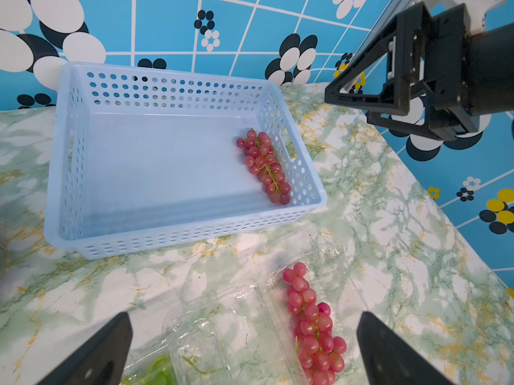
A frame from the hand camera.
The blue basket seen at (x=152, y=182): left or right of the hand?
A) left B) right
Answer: A
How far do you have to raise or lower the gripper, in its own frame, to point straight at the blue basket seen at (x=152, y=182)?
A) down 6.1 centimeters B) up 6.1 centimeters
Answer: A
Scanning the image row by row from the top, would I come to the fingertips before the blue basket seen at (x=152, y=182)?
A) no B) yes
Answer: A
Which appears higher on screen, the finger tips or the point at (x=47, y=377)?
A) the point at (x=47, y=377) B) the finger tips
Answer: B
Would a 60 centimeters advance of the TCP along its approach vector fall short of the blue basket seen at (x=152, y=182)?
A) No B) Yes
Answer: A
